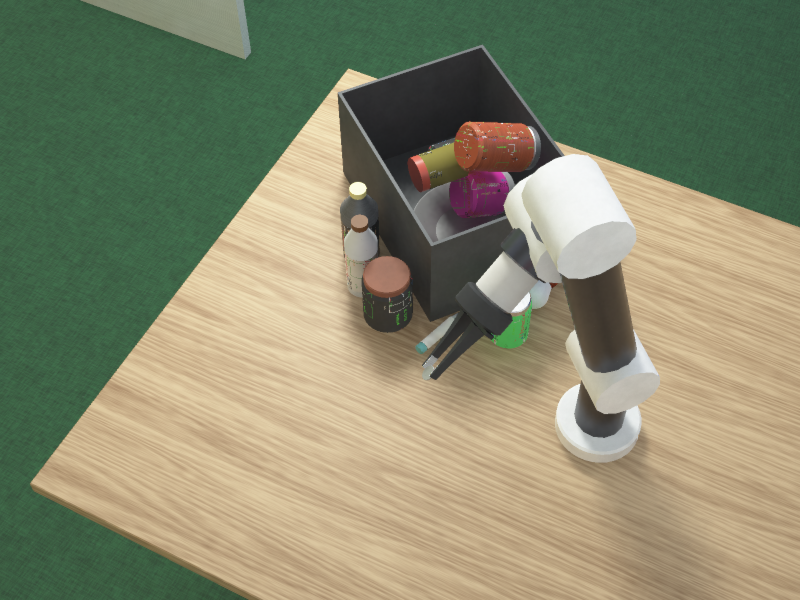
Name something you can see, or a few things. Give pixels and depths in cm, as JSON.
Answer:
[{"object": "marker", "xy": [434, 335], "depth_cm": 210.5}]

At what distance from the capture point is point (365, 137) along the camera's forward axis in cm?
211.4

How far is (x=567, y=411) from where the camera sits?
1.991m

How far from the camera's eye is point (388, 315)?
208.1 cm

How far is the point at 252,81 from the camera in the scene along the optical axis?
3711 mm

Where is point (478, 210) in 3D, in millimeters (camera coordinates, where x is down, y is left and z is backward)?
(-166, -145, -2195)

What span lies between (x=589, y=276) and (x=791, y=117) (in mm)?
2336

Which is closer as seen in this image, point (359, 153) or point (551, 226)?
point (551, 226)

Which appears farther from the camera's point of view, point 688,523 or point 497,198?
point 497,198

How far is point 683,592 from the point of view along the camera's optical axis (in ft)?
6.034

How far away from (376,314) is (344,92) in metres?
0.423

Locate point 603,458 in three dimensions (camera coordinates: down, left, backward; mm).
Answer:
(262, -336, -1958)

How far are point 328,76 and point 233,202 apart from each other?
0.577m

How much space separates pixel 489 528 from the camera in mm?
1906

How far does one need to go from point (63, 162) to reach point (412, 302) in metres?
1.782

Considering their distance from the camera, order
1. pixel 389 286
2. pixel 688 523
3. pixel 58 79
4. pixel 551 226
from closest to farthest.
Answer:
pixel 551 226 < pixel 688 523 < pixel 389 286 < pixel 58 79

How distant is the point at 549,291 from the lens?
2142 millimetres

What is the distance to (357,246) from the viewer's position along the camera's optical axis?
206.8cm
